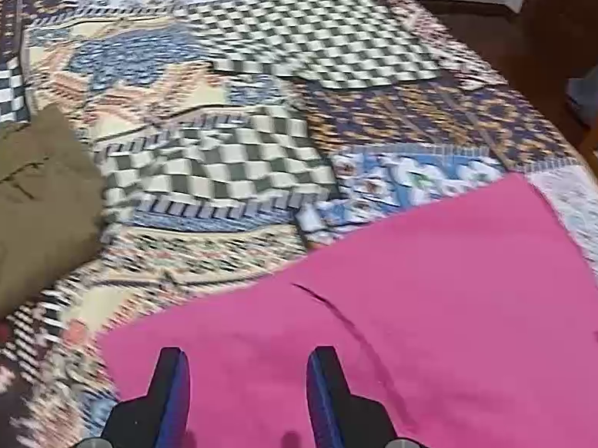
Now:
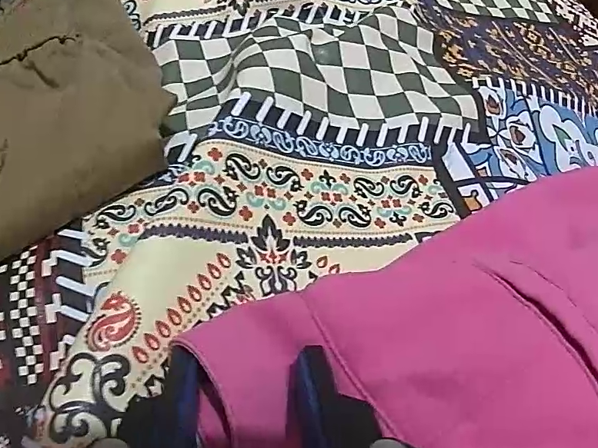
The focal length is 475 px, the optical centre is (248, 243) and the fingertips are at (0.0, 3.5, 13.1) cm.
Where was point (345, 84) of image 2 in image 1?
[226, 175]
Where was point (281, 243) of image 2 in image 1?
[175, 286]
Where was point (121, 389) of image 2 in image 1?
[79, 370]
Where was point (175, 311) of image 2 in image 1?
[109, 327]
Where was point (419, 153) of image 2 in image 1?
[279, 216]
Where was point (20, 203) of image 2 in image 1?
[16, 277]
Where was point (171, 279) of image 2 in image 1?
[105, 310]
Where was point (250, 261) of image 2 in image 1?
[155, 297]
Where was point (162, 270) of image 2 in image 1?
[101, 306]
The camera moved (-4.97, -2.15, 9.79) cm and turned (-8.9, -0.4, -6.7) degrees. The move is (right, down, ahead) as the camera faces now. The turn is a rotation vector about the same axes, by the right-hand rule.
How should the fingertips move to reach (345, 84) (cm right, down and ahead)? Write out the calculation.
In image 1: (226, 175)
Lens distortion: small
With the camera's turn undone = (226, 175) rotated by (8.9, 0.4, 6.7) degrees = (241, 96)
Shift in x = 241 - 345 = -104 px
Pixels from centre = 241 - 248 = -7 px
Depth = (focal length * move right - pixels from centre * move ahead) / shift = (475 * (-4.97) - (-7) * 9.79) / (-104) = (-2360.75 - (-68.53)) / (-104) = -2292.22 / (-104) = 22.0 cm
Right of the camera ~ 4.7 cm
Down from the camera ~ -7.8 cm
From the fingertips = (right, down, depth) - fingertips = (4.7, -7.8, 22.0) - (0.0, 3.5, 13.1) = (4.7, -11.3, 8.9) cm
Would the fingertips close on that exact spot? no
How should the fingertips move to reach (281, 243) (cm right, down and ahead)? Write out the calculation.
In image 1: (175, 286)
Lens distortion: small
With the camera's turn undone = (175, 286) rotated by (8.9, 0.4, 6.7) degrees = (178, 204)
Shift in x = 178 - 281 = -103 px
Pixels from centre = 178 - 248 = -70 px
Depth = (focal length * move right - pixels from centre * move ahead) / shift = (475 * (-4.97) - (-70) * 9.79) / (-103) = (-2360.75 - (-685.3)) / (-103) = -1675.45 / (-103) = 16.3 cm
Right of the camera = (x - centre x) * depth / focal length = (281 - 248) * 16.3 / 475 = 1.1 cm
Down from the camera = (y - centre y) * depth / focal length = (243 - 243) * 16.3 / 475 = 0.0 cm
From the fingertips = (right, down, depth) - fingertips = (1.1, 0.0, 16.3) - (0.0, 3.5, 13.1) = (1.1, -3.5, 3.2) cm
Would the fingertips close on that exact spot? no
